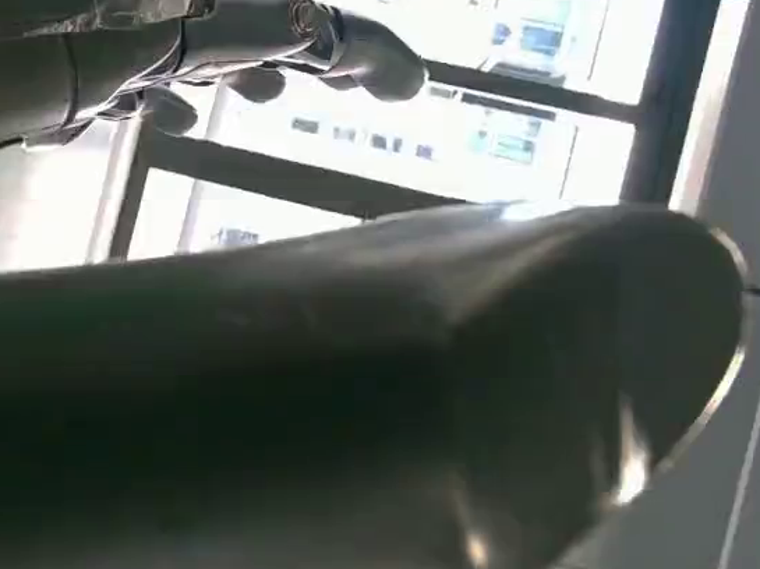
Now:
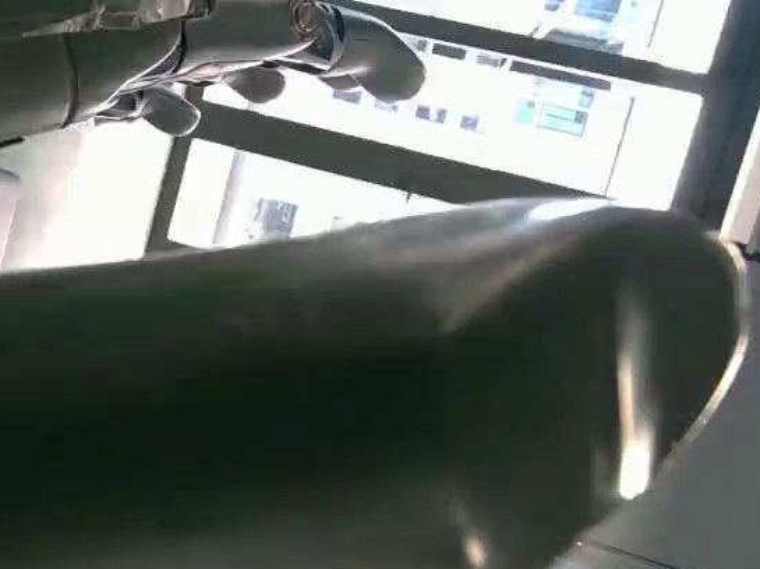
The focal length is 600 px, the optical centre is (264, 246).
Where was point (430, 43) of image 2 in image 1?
hidden
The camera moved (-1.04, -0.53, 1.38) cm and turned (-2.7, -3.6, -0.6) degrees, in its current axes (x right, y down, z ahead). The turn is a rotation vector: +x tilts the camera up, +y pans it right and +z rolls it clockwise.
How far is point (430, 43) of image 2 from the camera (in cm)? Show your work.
Same point in image 1: hidden, so can't triangulate
Estimated depth ≈ 211.8 cm
